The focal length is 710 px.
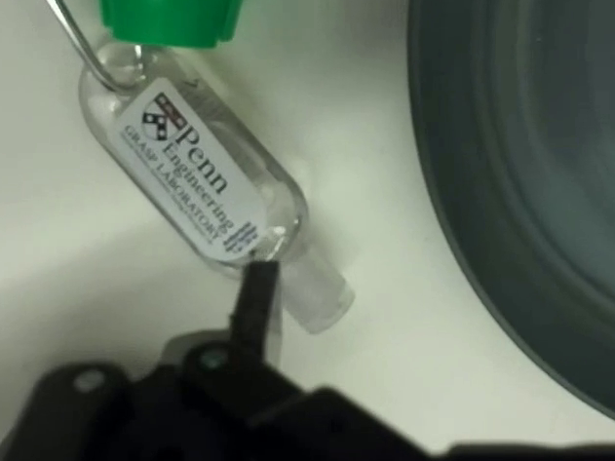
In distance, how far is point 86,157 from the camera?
21.6cm

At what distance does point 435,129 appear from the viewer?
195 mm

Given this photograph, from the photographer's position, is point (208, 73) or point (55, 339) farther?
point (55, 339)

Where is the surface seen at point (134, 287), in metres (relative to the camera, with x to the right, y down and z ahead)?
(-0.055, 0.018, 0.233)

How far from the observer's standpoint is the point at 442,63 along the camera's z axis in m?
0.194

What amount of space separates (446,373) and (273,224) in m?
0.087

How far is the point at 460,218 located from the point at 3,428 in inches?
6.86

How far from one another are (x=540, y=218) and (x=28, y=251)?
0.158m

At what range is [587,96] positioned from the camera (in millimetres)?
201

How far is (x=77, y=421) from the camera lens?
0.333 ft

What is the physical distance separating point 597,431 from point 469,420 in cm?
4.5

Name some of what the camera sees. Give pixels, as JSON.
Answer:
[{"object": "little clear bottle", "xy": [193, 162]}]

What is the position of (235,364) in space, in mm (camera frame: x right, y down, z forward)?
(-11, 21, 115)

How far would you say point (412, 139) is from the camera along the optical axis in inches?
8.28

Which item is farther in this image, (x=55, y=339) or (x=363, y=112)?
(x=55, y=339)

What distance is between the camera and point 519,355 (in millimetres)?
237

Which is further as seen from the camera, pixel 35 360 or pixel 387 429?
pixel 35 360

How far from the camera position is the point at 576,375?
0.206 metres
